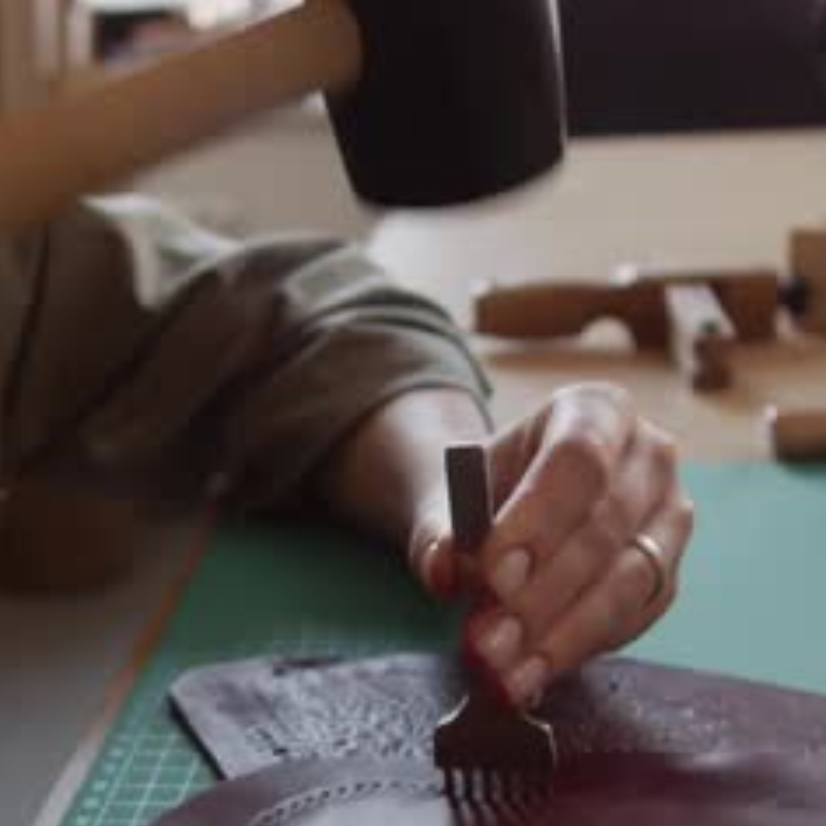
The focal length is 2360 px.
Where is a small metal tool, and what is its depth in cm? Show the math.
Position in the image: (484, 712)
Edge pixels: (463, 446), (502, 806)
Size in pixels = √((502 - 463)² + (806 - 446)²) = 362 px
True size ≈ 10.0 cm
Distance = focal length · true size / size in pixels = 2360 · 10.0 / 362 = 65.2 cm
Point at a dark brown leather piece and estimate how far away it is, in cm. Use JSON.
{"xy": [575, 712], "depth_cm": 69.3}
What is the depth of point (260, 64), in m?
0.60
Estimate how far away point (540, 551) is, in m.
0.69
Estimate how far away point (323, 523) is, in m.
0.90
